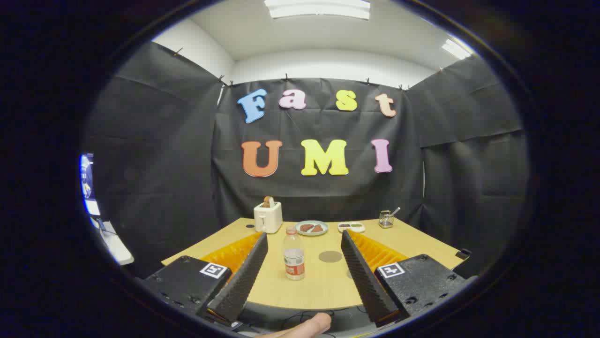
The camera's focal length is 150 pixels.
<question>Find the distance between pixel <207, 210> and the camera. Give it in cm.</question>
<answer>97.5 cm.</answer>
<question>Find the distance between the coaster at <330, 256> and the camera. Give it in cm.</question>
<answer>52.6 cm.</answer>
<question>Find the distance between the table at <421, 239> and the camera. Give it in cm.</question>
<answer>51.7 cm.</answer>
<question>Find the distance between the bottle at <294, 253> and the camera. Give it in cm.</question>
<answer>36.9 cm.</answer>
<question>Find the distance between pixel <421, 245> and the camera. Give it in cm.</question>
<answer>45.8 cm.</answer>
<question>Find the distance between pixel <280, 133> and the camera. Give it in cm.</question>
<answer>114.6 cm.</answer>
